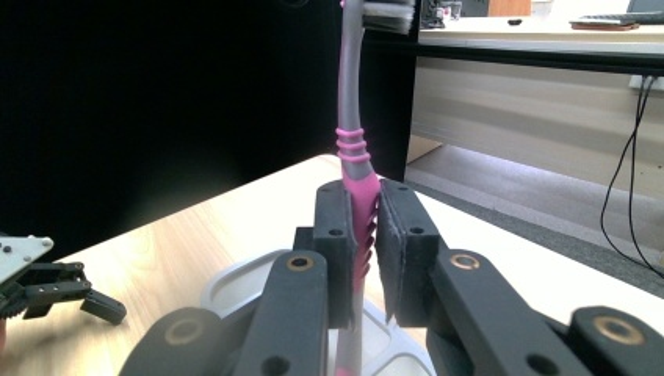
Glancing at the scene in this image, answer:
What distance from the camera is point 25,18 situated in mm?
569

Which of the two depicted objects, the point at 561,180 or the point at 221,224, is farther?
the point at 561,180

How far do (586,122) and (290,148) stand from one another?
0.97 metres

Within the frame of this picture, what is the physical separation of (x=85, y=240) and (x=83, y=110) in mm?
280

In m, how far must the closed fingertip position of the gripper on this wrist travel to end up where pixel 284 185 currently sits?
0.45

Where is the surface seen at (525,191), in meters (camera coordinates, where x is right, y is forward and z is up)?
(0.897, 1.566, -0.021)

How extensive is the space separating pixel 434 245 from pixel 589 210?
167.2 cm

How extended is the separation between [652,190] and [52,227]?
1601 mm

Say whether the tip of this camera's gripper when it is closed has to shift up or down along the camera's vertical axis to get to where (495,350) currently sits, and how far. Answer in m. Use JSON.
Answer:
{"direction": "down", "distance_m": 0.017}

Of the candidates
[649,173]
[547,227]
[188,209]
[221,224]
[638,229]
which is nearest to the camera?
[221,224]

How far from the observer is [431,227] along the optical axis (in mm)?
77

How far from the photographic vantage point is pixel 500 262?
1.167 ft

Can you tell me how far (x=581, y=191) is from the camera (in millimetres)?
1498

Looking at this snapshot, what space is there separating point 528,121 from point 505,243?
105.7 cm

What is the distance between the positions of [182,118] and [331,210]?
31.05 inches

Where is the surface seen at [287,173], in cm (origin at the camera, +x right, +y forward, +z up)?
(-7.5, 58.5, 2.5)

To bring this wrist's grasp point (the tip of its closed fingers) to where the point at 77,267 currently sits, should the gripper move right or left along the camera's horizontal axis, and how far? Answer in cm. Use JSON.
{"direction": "left", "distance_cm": 25.8}

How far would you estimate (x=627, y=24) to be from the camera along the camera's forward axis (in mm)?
1022

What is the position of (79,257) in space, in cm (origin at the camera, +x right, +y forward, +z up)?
(-32.7, 43.7, -9.1)

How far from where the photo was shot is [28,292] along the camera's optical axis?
29.0 centimetres

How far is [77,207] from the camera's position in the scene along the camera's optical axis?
0.70 meters

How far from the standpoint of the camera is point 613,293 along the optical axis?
308 mm

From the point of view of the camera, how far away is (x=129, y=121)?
2.338ft

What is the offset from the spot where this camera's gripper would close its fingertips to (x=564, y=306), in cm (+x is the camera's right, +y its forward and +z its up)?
(20.0, 19.0, -10.0)

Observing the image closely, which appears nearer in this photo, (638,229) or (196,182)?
(196,182)

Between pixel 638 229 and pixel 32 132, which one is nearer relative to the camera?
pixel 32 132

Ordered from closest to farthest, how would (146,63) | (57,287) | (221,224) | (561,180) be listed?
(57,287), (221,224), (146,63), (561,180)
